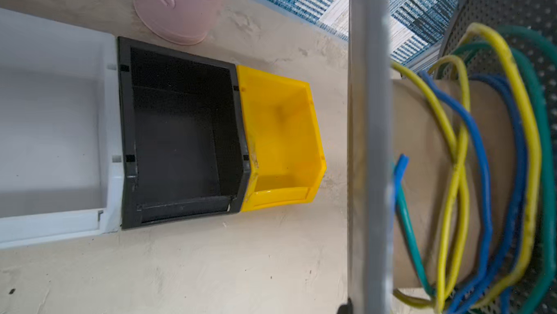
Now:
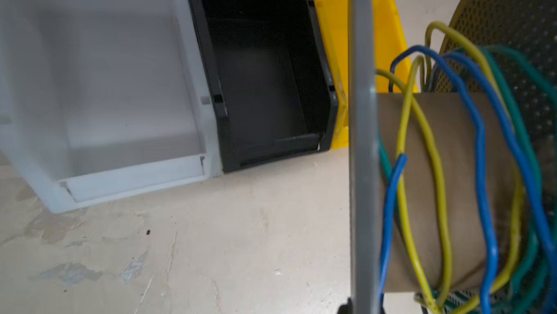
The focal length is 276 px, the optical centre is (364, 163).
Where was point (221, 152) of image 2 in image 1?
[123, 207]
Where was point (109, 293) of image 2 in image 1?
out of view
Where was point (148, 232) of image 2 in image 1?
[12, 291]
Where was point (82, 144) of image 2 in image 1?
out of view
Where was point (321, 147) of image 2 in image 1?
[231, 209]
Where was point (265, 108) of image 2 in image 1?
[179, 170]
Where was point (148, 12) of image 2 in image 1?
[73, 76]
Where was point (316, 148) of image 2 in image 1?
[226, 209]
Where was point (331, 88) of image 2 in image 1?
[245, 158]
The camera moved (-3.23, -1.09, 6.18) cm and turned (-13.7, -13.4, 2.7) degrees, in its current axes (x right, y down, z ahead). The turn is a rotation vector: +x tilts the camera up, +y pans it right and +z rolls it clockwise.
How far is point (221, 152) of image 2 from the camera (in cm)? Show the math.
Same point in image 1: (123, 207)
Lens distortion: small
Corrected for the turn = (123, 207) rotated by (13.7, 13.4, -2.7) degrees = (221, 147)
Parallax in y = 147 - 152 = -5 px, too small to triangulate
Depth by eye ~ 25.7 cm
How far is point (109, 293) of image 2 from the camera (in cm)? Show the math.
Same point in image 1: out of view, so can't triangulate
Depth by eye ~ 24.4 cm
